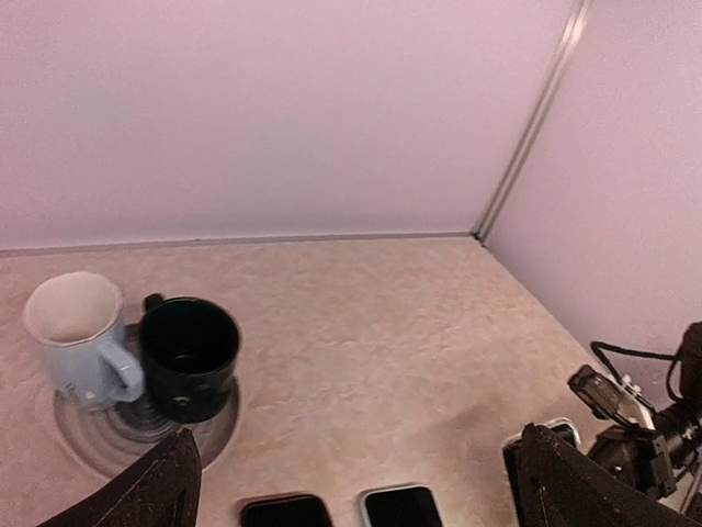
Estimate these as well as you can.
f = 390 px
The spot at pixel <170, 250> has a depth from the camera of 52 centimetres.
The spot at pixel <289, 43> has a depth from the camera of 45 centimetres.
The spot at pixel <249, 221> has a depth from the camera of 61 centimetres.
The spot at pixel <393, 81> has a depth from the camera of 56 centimetres.
